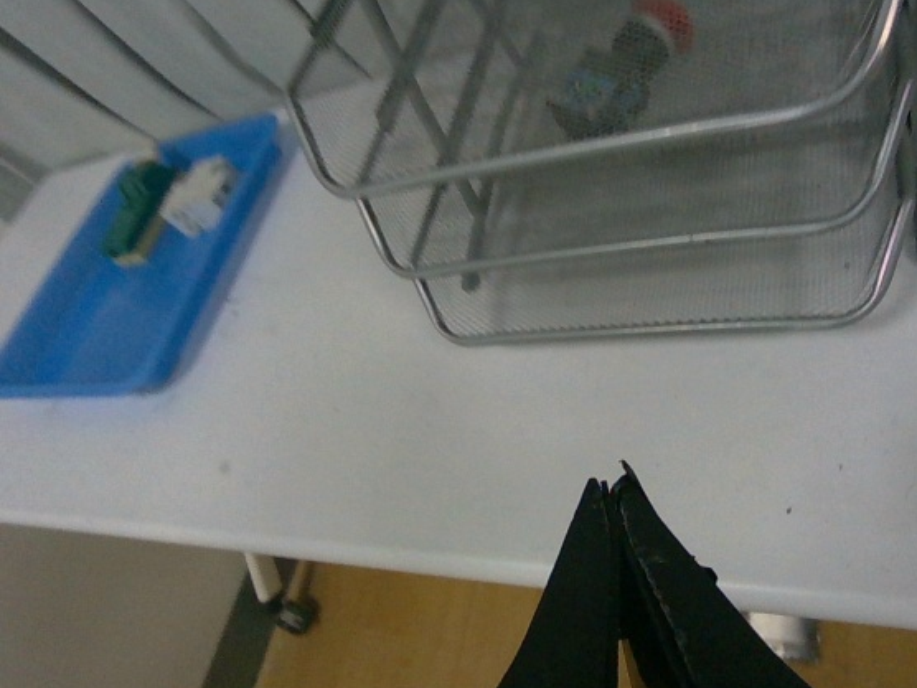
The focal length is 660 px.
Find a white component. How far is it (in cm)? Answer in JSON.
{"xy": [195, 200], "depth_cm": 61.5}
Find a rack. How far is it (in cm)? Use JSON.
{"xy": [554, 216], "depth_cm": 44.0}
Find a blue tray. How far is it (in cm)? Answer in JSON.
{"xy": [104, 329], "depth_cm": 63.8}
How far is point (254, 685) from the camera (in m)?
1.185
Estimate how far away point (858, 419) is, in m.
0.303
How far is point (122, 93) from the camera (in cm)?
71.6
